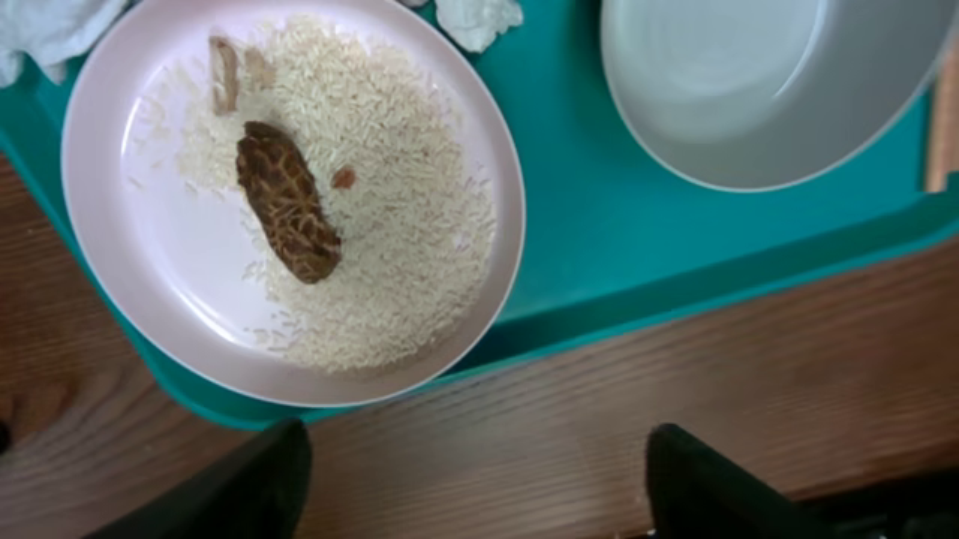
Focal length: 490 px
1. What lateral and vertical jog brings the TCP onto the line toward the white napkin at pixel (51, 29)?
The horizontal and vertical correction to target the white napkin at pixel (51, 29) is 15.9 centimetres to the left and 7.4 centimetres up.
2. Distance from the jaw tips to the white napkin at pixel (51, 29) along the approach axis?
The approach depth from the fingertips to the white napkin at pixel (51, 29) is about 13.0 centimetres.
